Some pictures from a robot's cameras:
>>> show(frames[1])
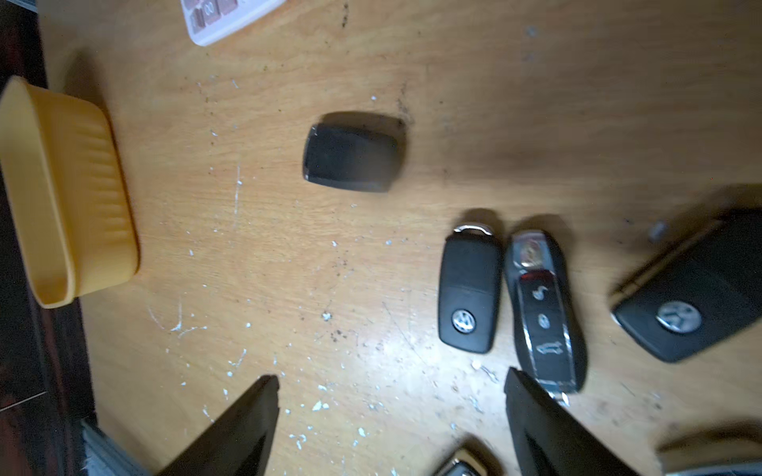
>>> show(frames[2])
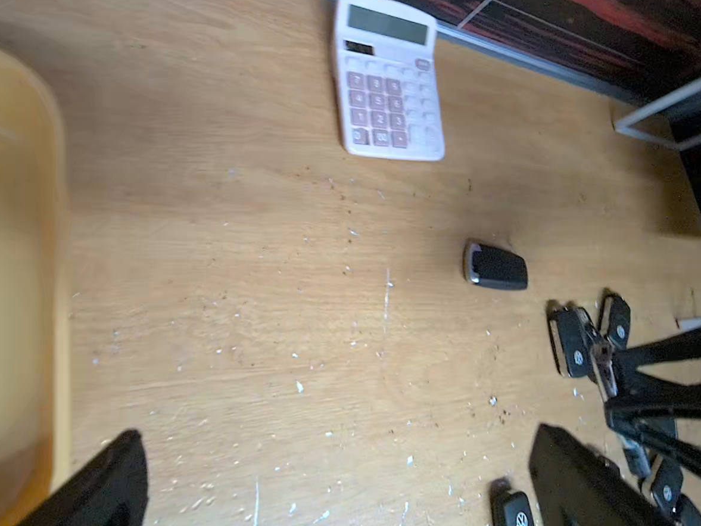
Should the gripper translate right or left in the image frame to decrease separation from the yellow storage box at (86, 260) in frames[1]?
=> Left
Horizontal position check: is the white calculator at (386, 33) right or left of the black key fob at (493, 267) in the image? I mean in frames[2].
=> Left
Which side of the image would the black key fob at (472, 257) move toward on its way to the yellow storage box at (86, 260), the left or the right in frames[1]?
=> Left
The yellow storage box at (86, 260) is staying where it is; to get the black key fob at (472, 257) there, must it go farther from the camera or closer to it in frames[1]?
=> Farther
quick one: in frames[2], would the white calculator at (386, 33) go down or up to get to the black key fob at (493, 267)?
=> Down
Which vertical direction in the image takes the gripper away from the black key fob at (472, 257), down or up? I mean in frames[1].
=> Down
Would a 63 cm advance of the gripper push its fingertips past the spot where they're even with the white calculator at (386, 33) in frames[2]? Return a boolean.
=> True
